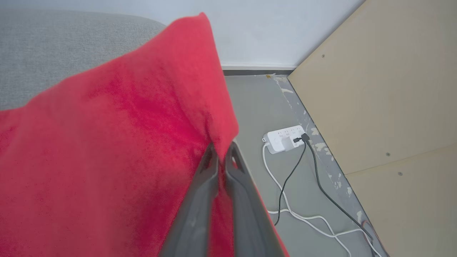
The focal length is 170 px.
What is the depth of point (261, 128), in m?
0.637
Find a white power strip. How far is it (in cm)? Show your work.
Position in the image: (280, 137)
Endpoints: (281, 129), (286, 150)
Apparent size = sqrt((286 - 281)^2 + (150 - 129)^2) = 22 px
True size: about 8.1 cm
Depth = focal length * true size / apparent size = 170 * 8.1 / 22 = 62.6 cm
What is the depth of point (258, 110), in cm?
66.5
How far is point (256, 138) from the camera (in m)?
0.604
